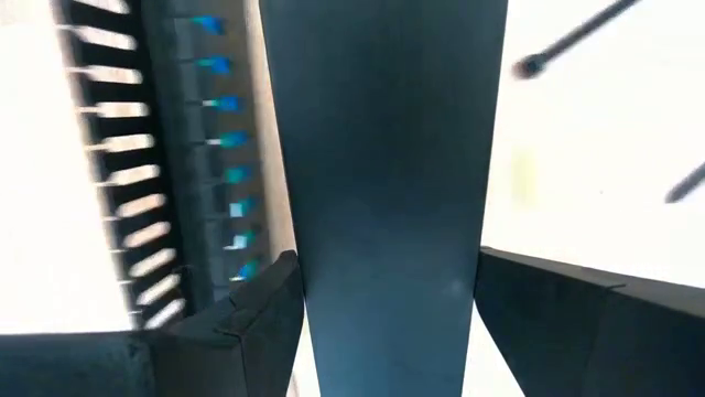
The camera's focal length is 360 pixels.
What's the straight distance from the spot at 80,363 over to the spot at 283,362? (Unit: metres)
0.049 m.
Which one is more distant from the lens: the spot at 301,349 or the spot at 153,99?
The spot at 301,349.
How much distance lies between the spot at 301,349 and the spot at 283,293, point to point? (Unit: metres)
0.135 m.
Estimate the distance from the camera to the spot at 584,202. (Unit: metres)
0.156 m.
Where along the depth axis is the spot at 283,293, counting from the camera? (Unit: metres)
0.080 m.
